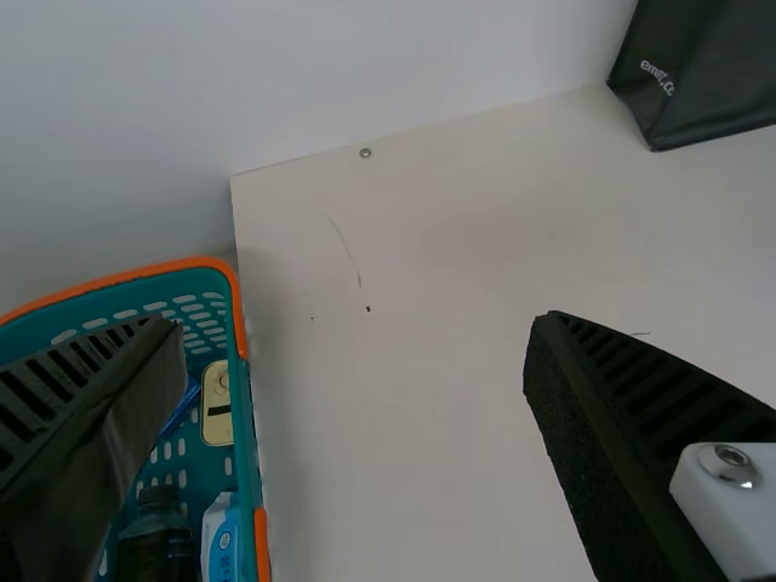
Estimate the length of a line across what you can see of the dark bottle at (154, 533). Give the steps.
Real span ≈ 7.0 cm
Edge pixels: (120, 533), (192, 533)
Apparent span = 192 - 120 = 72 px
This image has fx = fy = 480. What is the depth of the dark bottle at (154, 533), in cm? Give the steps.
Distance = focal length × real span / apparent span = 480 × 7.0 / 72 = 46.7 cm
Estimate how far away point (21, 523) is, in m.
0.063
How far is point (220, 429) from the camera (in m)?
0.533
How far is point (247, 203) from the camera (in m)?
0.560
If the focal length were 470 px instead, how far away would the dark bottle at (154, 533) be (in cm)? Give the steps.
Distance = focal length × real span / apparent span = 470 × 7.0 / 72 = 45.7 cm
